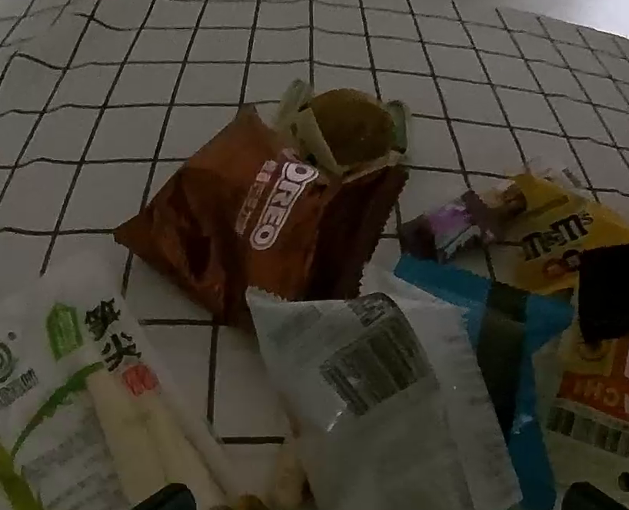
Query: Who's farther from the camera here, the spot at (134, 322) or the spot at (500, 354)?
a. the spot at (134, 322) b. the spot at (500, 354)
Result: a.
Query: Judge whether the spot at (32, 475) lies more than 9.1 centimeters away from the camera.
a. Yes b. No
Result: a.
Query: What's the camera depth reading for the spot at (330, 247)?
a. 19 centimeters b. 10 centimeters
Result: a.
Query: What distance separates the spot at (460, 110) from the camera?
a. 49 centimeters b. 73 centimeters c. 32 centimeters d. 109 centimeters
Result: c.
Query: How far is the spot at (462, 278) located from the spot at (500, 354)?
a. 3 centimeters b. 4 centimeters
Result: b.
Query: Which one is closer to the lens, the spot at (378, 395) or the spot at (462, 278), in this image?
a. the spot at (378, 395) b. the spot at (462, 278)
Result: a.
